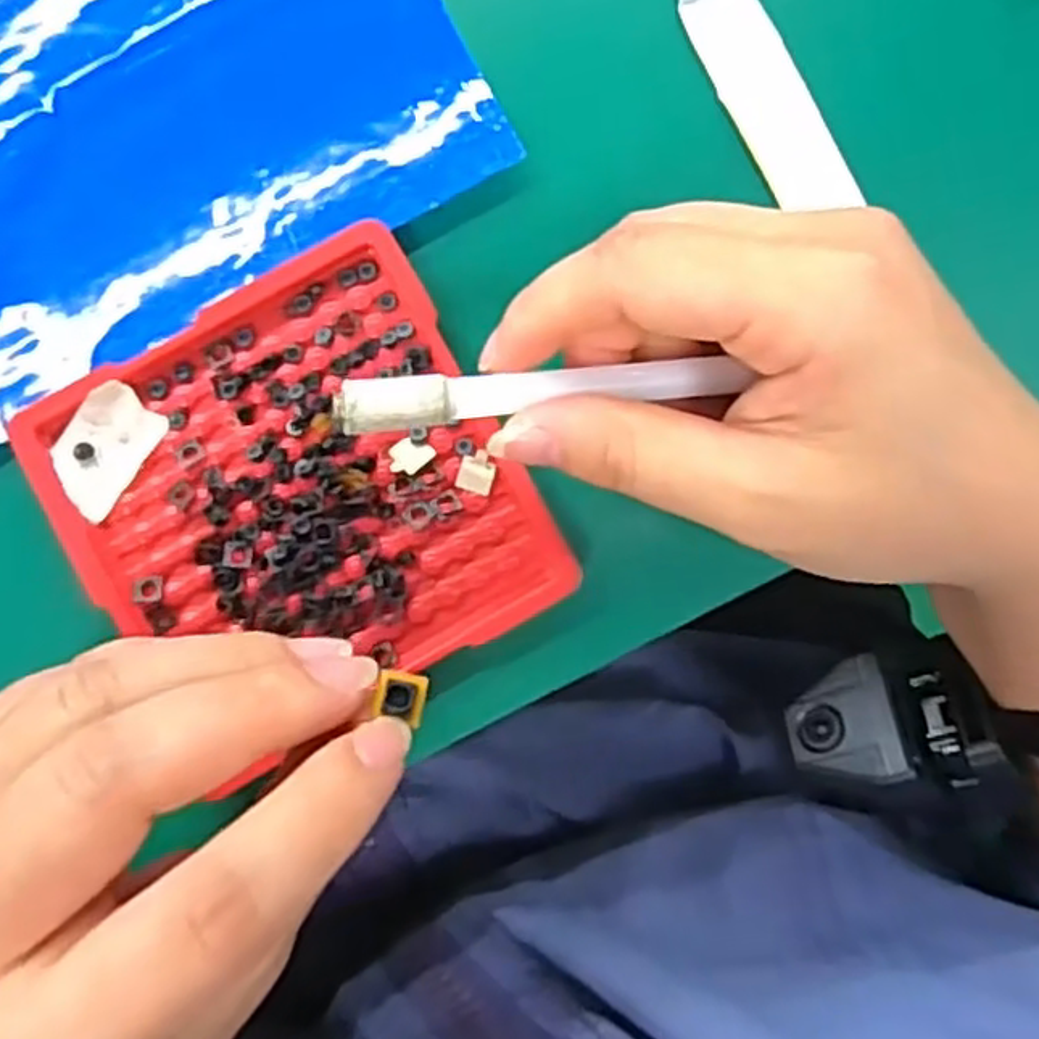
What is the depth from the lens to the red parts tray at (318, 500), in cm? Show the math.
Opposite edges: (76, 578), (457, 362)
Real span across the view ≈ 10.4 cm
Span in the image = √((457 - 76)² + (578 - 362)²) = 438 px
Focal length ≈ 1000 px
Distance = focal length · real span / span in the image = 1000 · 10.4 / 438 = 23.7 cm
